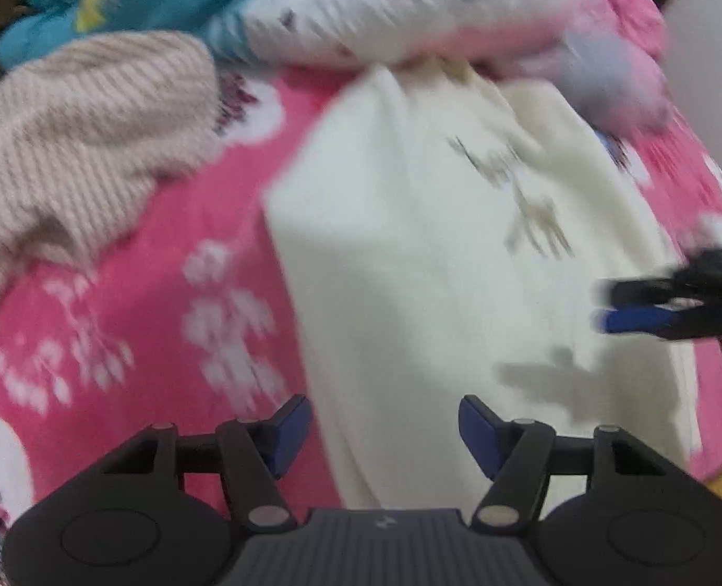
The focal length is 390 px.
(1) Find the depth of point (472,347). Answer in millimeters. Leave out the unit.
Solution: 301
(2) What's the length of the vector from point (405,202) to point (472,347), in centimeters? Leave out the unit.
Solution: 14.0
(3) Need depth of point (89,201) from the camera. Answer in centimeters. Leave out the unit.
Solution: 25.4
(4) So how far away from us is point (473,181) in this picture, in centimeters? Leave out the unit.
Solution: 37.5
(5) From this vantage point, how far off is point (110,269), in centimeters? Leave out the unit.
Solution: 27.4
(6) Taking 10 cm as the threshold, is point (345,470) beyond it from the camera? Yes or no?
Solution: Yes.
